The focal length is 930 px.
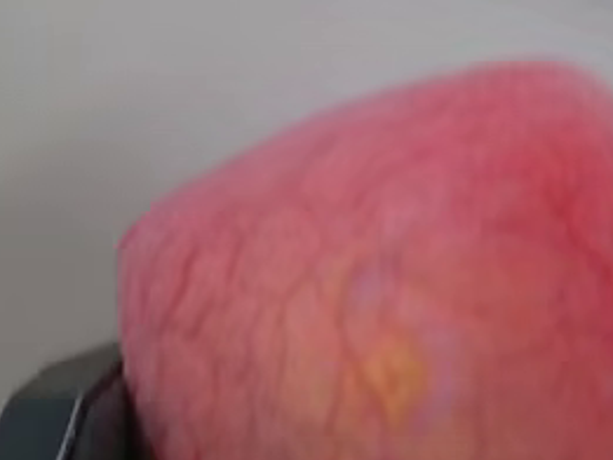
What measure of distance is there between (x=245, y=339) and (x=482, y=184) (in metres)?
0.021

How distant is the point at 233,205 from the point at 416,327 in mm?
22

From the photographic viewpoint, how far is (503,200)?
0.229 ft

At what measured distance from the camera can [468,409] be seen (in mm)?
62

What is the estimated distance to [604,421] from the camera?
2.54 inches

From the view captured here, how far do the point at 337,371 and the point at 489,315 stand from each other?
1.1cm

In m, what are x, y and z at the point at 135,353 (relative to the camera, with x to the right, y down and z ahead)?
(-0.015, 0.011, 0.079)

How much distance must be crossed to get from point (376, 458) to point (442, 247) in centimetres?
1.6

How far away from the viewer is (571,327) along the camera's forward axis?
0.214ft

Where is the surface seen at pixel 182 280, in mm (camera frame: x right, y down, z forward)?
(-10, 4, 76)

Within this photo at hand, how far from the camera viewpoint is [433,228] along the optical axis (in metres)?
0.068

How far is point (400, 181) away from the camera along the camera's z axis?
2.84 inches

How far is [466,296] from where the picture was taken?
0.212 feet

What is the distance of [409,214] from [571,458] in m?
0.021

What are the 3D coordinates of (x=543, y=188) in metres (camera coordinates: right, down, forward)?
(0.018, -0.003, 0.071)

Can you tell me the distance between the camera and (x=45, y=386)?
79 millimetres

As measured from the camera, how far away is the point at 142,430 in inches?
3.07
